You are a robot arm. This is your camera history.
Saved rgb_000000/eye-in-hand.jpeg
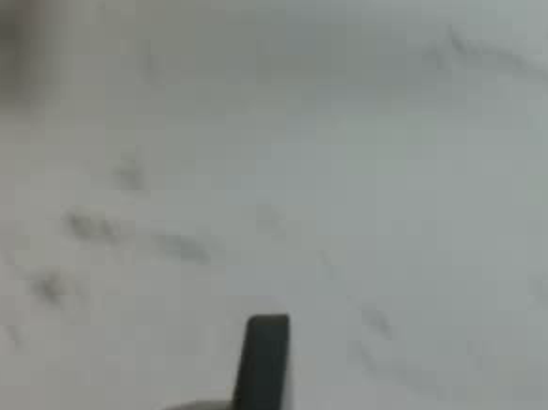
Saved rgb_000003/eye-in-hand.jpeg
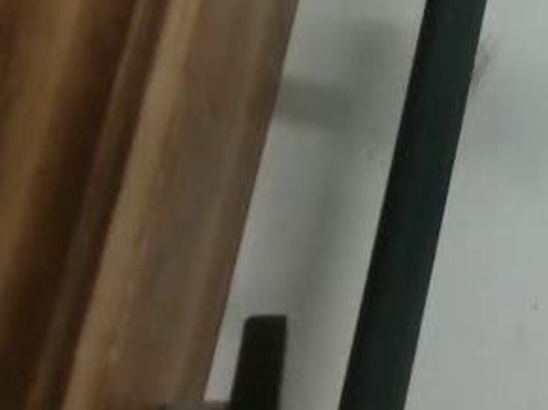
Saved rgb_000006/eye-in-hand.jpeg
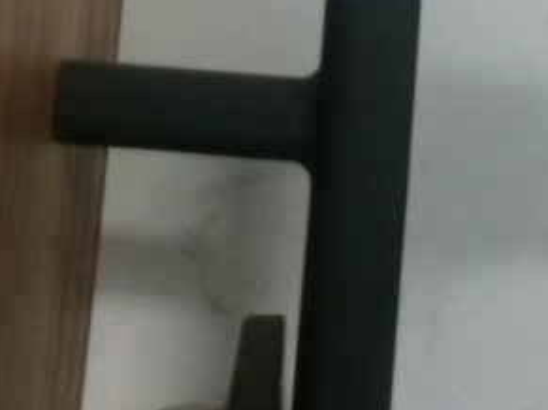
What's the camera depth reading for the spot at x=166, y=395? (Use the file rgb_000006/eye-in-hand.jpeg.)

9.7 inches

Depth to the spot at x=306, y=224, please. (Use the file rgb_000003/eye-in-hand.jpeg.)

13.4 inches

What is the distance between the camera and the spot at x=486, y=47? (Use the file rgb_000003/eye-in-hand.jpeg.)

13.4 inches

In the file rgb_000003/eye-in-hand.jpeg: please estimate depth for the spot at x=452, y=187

13.2 inches

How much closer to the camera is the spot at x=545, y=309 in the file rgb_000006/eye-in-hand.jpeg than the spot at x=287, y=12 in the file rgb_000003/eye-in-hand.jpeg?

3.2 inches

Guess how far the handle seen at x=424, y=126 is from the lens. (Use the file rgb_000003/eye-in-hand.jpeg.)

10.2 inches

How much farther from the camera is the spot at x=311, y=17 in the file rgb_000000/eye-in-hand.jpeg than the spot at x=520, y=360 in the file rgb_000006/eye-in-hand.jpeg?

5.4 inches

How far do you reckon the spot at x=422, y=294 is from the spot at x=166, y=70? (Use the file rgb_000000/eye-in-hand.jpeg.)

4.5 inches

